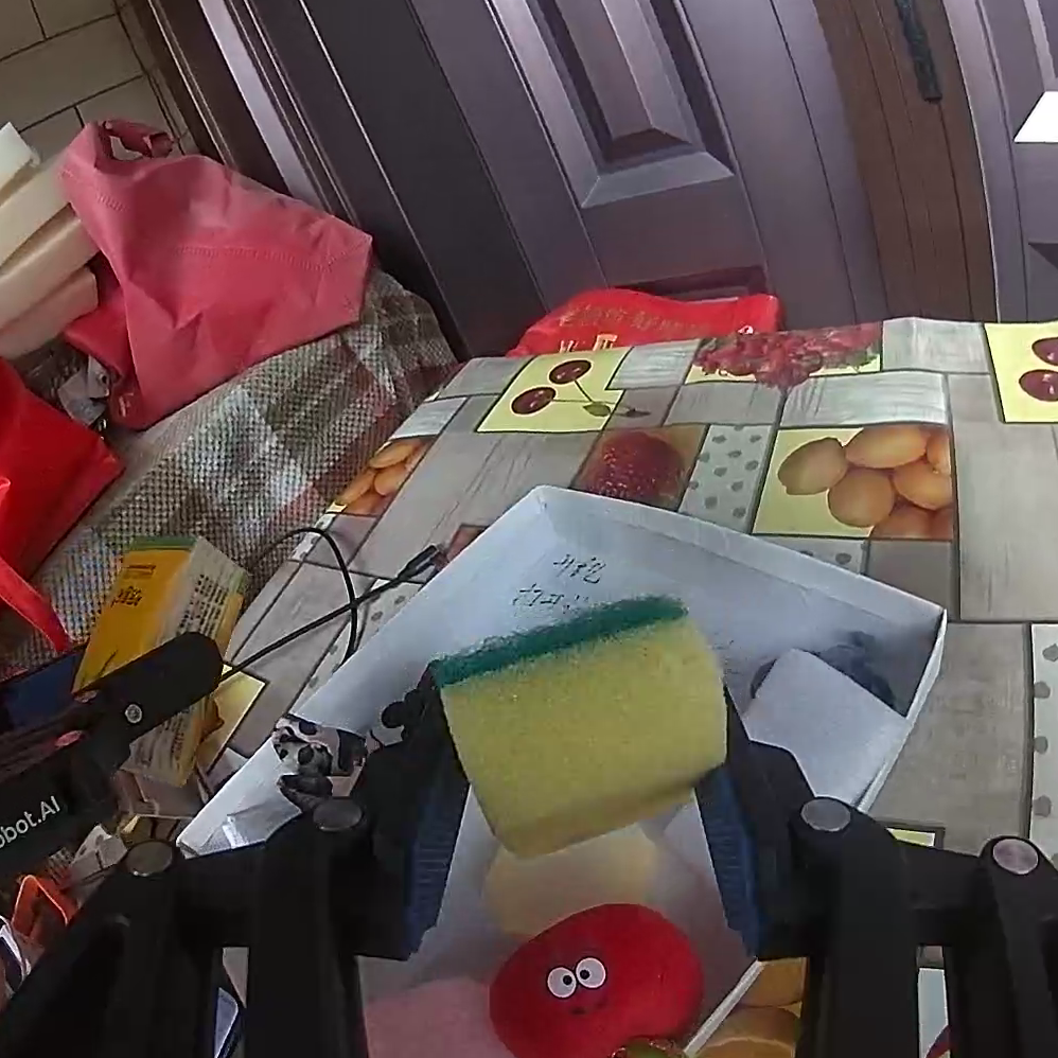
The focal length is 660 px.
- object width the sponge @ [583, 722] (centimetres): 4
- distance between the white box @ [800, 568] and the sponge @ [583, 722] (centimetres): 22
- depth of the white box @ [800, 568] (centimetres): 28
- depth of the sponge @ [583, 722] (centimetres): 9
